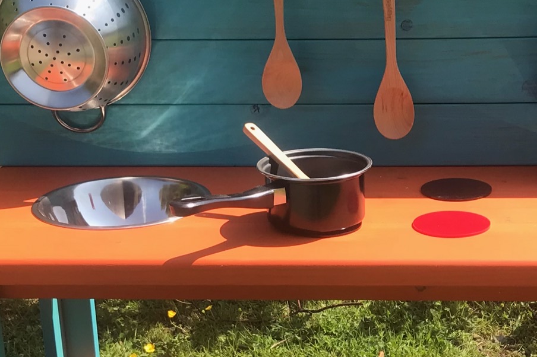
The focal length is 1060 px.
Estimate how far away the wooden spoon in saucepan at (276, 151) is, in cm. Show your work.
Edges: (244, 123), (303, 179)
True span ≈ 18.5 cm
Span in the image = √((303 - 244)² + (179 - 123)²) = 81 px
Distance = focal length × true span / span in the image = 1060 × 18.5 / 81 = 242.1 cm
